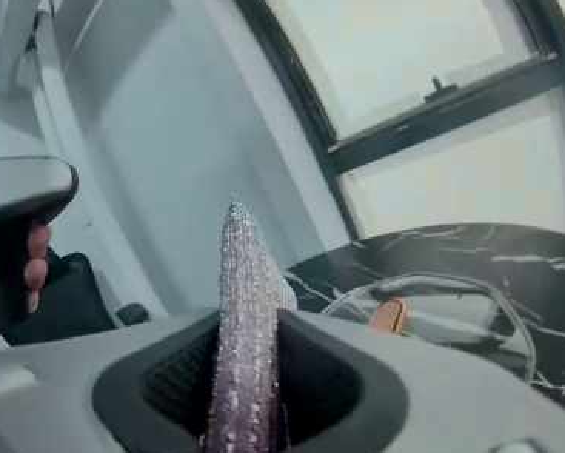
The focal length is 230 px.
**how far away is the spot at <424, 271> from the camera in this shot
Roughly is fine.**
approximately 37cm

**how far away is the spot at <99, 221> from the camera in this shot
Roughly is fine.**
approximately 66cm

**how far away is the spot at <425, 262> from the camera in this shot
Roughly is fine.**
approximately 39cm

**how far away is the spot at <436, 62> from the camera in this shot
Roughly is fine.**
approximately 58cm

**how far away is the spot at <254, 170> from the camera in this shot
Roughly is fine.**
approximately 60cm

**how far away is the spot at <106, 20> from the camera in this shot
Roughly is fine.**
approximately 53cm

